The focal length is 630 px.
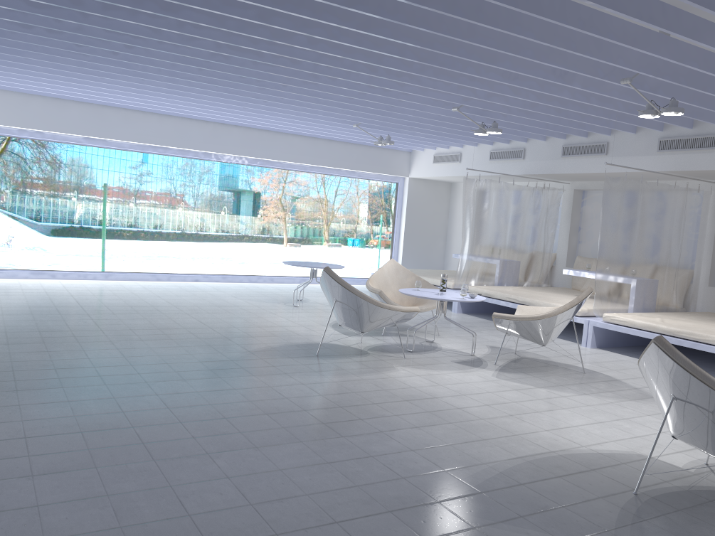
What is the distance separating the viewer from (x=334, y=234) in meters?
12.8

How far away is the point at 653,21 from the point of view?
12.2 feet

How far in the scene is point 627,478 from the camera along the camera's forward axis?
3.16m

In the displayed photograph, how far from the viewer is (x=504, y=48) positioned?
14.8ft

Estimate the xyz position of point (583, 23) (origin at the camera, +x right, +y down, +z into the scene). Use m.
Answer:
(1.40, -1.52, 3.91)

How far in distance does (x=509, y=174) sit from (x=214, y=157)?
4.44m

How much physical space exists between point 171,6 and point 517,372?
3.88 m

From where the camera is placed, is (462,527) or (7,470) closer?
(462,527)

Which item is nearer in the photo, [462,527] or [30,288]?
[462,527]

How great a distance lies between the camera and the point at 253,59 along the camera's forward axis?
5.37 meters

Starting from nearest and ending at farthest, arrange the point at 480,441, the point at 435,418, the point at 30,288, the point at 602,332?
1. the point at 480,441
2. the point at 435,418
3. the point at 602,332
4. the point at 30,288

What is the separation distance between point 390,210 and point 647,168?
6653 mm

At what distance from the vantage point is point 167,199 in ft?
36.2

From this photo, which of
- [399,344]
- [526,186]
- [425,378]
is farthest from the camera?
[526,186]

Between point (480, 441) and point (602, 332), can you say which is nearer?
point (480, 441)

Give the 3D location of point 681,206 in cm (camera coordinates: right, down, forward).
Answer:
(382, -73, 743)

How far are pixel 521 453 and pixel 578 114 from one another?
4.75m

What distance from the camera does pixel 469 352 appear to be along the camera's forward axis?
235 inches

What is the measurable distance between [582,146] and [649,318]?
268 cm

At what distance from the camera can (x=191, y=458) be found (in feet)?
9.69

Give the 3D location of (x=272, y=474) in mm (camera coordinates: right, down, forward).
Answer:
(-386, 934, 2851)

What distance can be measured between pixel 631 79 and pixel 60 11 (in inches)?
171

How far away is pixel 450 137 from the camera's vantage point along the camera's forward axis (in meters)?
9.16
